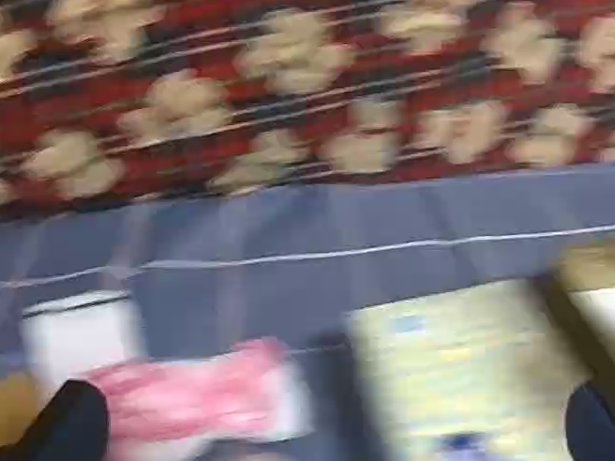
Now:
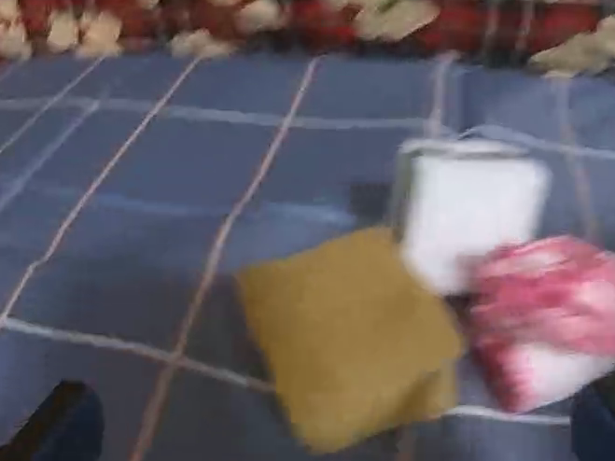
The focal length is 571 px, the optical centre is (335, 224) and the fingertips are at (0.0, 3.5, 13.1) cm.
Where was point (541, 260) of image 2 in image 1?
[114, 378]
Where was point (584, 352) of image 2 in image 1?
[165, 439]
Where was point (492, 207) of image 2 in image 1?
[95, 342]
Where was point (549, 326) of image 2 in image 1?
[121, 425]
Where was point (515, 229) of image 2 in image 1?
[116, 353]
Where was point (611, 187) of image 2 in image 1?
[263, 288]
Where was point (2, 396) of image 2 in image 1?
out of view
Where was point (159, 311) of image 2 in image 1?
out of view
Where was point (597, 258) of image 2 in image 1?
[156, 369]
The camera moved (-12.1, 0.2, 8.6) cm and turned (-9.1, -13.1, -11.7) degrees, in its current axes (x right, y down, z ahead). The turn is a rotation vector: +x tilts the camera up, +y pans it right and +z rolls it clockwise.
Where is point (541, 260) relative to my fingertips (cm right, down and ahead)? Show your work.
In image 1: (114, 378)
Lens distortion: too large to triangulate
Depth by eye ≈ 17.6 cm
Right of the camera ≈ 6.7 cm
Down from the camera ≈ 1.2 cm
Offset = (right, down, depth) - fingertips = (6.7, 1.2, 17.6) - (0.0, 3.5, 13.1) = (6.7, -2.3, 4.5) cm
Between the fingers? no
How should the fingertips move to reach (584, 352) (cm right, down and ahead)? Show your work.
In image 1: (165, 439)
Lens distortion: too large to triangulate
Depth by eye ≈ 16.8 cm
Right of the camera ≈ 8.0 cm
Down from the camera ≈ 4.1 cm
Offset = (right, down, depth) - fingertips = (8.0, 4.1, 16.8) - (0.0, 3.5, 13.1) = (8.0, 0.6, 3.7) cm
Between the fingers? no
